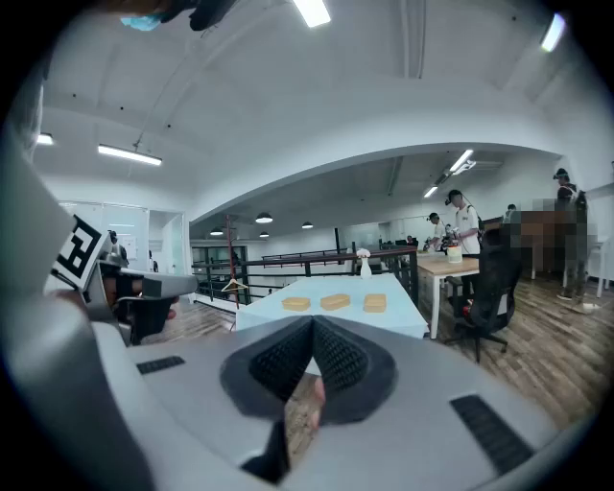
<question>How far is it from point (416, 124) over to point (293, 169) (m)?</question>
<answer>1.73</answer>
<question>Which one's nearer, point (416, 124) or point (243, 125)?</question>
<answer>point (416, 124)</answer>
<question>the depth at point (374, 135) (m)?</question>
<answer>1.45</answer>
<question>Check which of point (293, 169) and point (199, 179) is farther from the camera.</question>
<answer>point (199, 179)</answer>
<question>Quick one: depth of point (192, 149) (m)?</question>
<answer>2.36</answer>
<question>please estimate depth for point (240, 126)
In m, please.</question>
<answer>2.38</answer>
